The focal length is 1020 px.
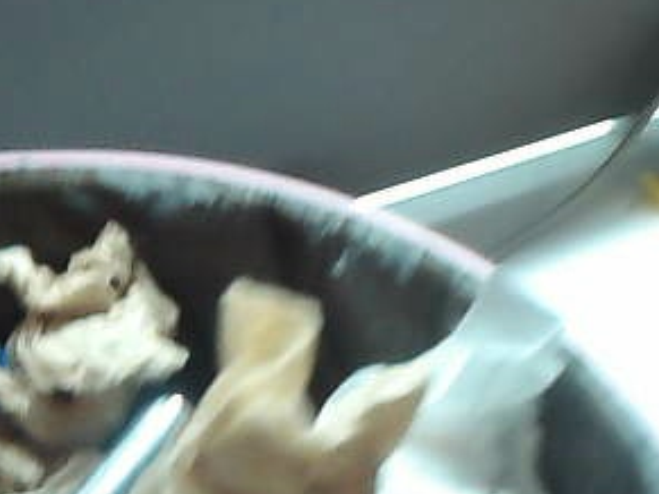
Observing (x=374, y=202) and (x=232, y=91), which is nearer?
(x=232, y=91)

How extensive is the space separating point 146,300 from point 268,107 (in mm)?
363

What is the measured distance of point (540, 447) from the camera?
0.720 feet

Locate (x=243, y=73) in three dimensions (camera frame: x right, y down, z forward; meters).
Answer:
(-0.049, -0.098, 0.580)

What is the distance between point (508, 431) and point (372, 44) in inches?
17.30

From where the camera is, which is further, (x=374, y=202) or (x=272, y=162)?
(x=374, y=202)

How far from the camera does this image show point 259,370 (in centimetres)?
16.3

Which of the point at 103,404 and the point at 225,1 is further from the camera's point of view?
the point at 225,1

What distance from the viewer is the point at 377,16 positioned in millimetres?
615

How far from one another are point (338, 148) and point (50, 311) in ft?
1.401

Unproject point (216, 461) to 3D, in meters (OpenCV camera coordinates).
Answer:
(-0.018, 0.033, 0.160)

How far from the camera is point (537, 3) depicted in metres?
0.692

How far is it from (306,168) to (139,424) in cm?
46.7

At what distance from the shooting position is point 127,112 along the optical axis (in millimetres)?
549

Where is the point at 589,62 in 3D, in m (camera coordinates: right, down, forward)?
(0.192, -0.136, 0.761)

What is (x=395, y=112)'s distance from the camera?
670mm

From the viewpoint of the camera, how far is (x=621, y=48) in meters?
0.774

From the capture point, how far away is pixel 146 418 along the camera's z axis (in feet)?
0.637

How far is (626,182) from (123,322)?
24.32 inches

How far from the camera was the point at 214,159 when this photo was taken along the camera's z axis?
0.602 m

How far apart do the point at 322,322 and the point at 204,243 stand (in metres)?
0.037

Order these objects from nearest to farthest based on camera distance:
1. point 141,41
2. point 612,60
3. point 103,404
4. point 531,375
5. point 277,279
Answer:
point 531,375 < point 103,404 < point 277,279 < point 141,41 < point 612,60

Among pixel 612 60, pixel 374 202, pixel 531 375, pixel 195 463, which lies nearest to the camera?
pixel 195 463
